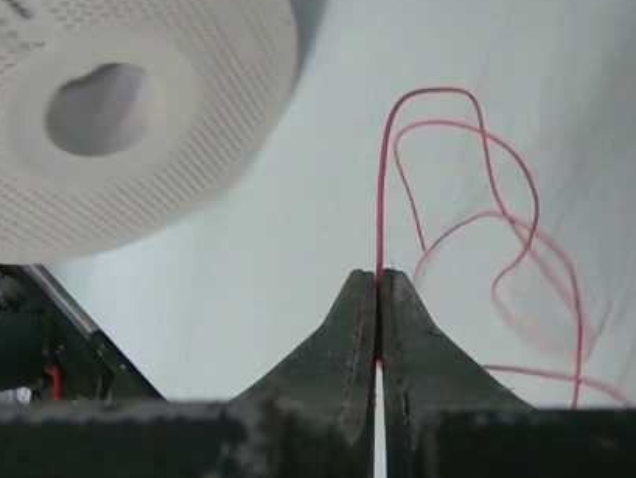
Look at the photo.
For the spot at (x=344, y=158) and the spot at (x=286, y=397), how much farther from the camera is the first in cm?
The depth gap between the spot at (x=286, y=397) and the farther spot at (x=344, y=158) is 27.2 cm.
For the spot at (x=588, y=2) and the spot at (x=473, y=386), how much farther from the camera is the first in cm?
The depth gap between the spot at (x=473, y=386) and the farther spot at (x=588, y=2) is 17.1 cm.
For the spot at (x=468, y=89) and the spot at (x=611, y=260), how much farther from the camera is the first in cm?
The depth gap between the spot at (x=611, y=260) and the farther spot at (x=468, y=89) is 4.3 cm.
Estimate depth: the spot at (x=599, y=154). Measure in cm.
Seen from the camera, the spot at (x=599, y=154) lies at a depth of 25.2 cm.
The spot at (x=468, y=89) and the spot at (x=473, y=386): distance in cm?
As the crow flies, the spot at (x=468, y=89) to the spot at (x=473, y=386) is 23.4 cm.
